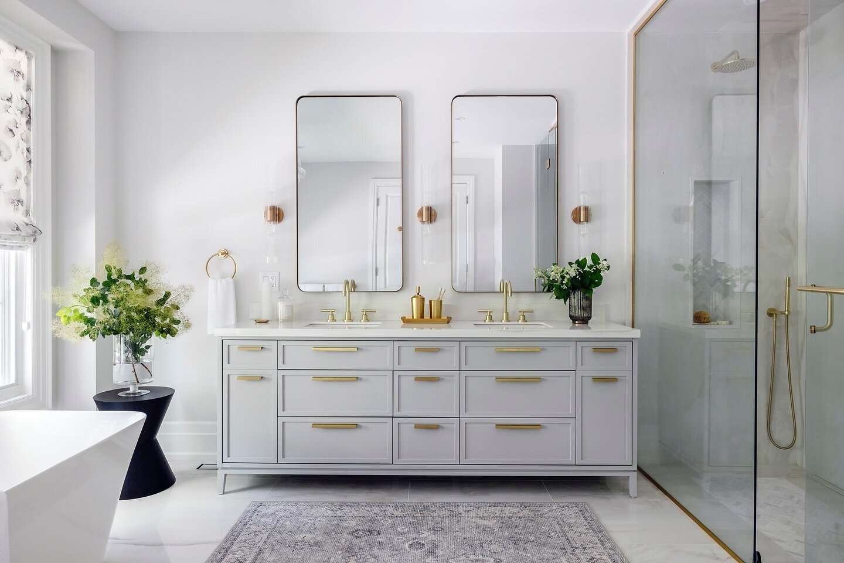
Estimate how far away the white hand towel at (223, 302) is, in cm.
334.2
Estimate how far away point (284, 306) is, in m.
3.26
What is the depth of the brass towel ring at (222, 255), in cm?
341.8
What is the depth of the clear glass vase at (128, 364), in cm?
281.1
